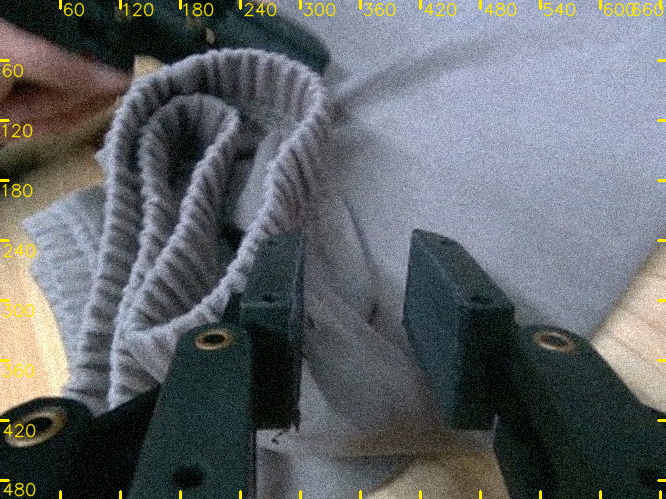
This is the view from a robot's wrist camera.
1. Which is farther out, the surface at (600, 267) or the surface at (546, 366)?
surface at (600, 267)
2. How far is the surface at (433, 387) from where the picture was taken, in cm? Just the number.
8.6
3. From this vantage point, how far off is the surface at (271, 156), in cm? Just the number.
15.6
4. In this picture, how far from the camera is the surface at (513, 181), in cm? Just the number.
14.1
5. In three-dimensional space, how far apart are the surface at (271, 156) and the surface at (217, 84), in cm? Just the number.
3.1
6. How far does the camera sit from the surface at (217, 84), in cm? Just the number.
15.4
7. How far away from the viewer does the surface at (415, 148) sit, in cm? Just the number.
16.9
